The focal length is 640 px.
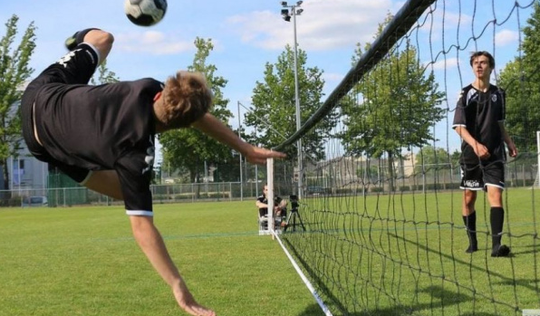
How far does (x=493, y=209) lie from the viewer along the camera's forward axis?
272 inches

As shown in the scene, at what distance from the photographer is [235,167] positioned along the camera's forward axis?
48.8 metres

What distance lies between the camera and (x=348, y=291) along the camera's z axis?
18.0 ft

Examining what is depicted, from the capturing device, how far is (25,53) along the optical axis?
44925 mm

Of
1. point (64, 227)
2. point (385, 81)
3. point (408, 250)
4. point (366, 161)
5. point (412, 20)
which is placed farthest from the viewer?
point (64, 227)

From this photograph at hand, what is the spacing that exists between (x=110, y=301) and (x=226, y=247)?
4.41 metres

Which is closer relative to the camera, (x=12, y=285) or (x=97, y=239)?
(x=12, y=285)

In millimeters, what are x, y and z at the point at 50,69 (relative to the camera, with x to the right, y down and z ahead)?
(-1402, -567, 4099)

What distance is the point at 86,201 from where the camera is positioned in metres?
43.0

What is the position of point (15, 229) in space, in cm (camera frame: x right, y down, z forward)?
(-713, 201, 1814)

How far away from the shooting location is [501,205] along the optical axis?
6.98m

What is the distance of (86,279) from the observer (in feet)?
24.4

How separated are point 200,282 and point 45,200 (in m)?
40.4

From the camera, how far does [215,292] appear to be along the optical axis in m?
6.19

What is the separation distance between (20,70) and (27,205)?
9.64 metres

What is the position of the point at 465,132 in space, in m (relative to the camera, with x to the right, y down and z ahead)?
(1.41, -0.18, 4.59)

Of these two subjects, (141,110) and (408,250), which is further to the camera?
(408,250)

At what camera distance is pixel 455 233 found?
10.6m

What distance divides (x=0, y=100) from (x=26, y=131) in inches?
1723

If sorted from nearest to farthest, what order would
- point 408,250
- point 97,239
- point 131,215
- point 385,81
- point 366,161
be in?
point 131,215, point 385,81, point 366,161, point 408,250, point 97,239

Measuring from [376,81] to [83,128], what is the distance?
2.29m

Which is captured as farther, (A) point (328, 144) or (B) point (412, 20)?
(A) point (328, 144)

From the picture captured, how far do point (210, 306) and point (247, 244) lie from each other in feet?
17.0
